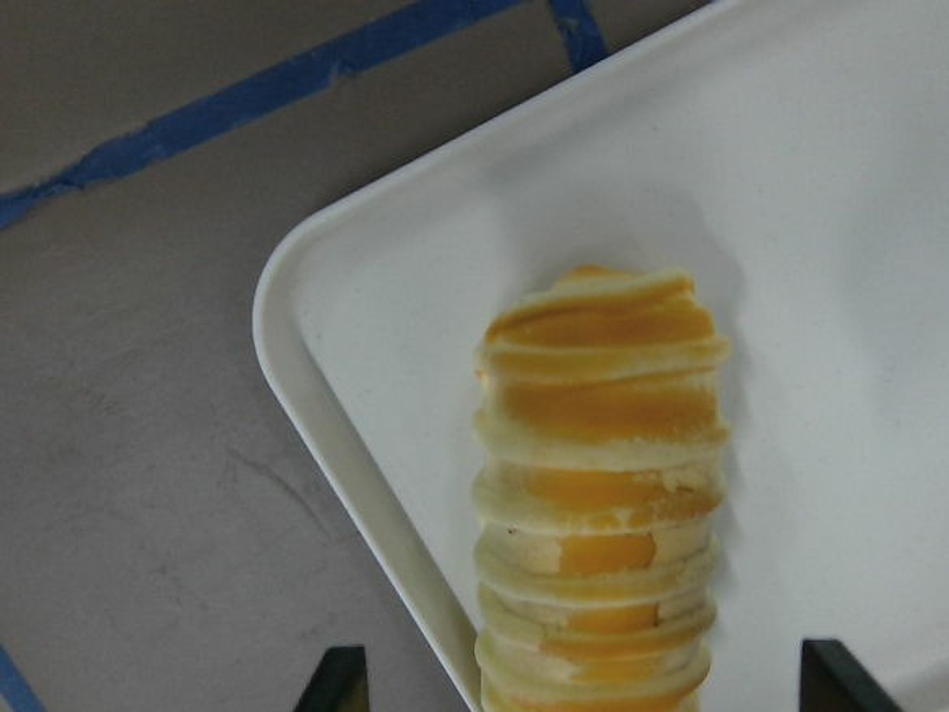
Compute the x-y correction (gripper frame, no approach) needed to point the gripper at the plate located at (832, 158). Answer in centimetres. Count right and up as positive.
[7.1, 11.4]

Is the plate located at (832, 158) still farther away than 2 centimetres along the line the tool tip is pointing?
yes

